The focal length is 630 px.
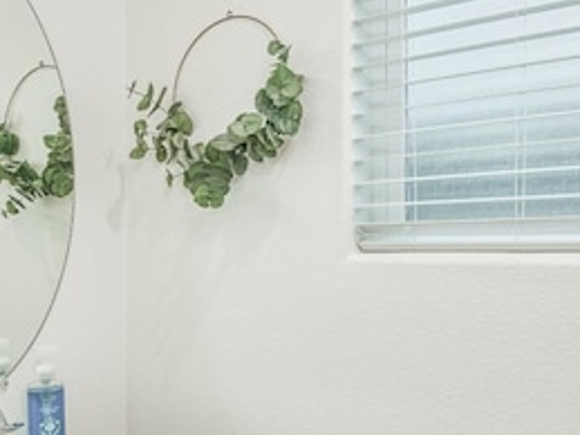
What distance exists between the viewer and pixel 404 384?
109cm

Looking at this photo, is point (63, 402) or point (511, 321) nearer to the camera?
point (511, 321)

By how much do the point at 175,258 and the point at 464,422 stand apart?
71 centimetres

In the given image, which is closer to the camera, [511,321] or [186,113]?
[511,321]

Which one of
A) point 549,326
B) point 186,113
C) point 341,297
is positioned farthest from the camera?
point 186,113

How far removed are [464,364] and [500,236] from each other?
0.22 metres

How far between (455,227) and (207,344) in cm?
59

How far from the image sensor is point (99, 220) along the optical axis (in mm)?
1485

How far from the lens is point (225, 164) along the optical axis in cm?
127

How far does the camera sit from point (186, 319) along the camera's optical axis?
1.40m

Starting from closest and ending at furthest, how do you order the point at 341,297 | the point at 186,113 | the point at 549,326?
the point at 549,326 → the point at 341,297 → the point at 186,113

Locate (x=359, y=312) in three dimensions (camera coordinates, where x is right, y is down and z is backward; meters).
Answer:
(0.13, 0.17, -1.14)

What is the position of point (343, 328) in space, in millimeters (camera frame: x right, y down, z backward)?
(101, 206, -1159)

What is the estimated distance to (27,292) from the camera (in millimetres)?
1337

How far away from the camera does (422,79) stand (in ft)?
3.73

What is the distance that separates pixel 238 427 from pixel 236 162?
544mm

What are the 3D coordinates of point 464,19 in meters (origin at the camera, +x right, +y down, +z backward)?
(0.31, -0.34, -1.11)

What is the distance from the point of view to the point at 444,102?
43.9 inches

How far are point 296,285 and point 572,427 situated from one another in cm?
54

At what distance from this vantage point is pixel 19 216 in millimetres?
1333

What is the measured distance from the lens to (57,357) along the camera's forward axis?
1.38 m

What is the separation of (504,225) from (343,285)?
0.30 metres

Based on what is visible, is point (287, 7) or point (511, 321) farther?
point (287, 7)
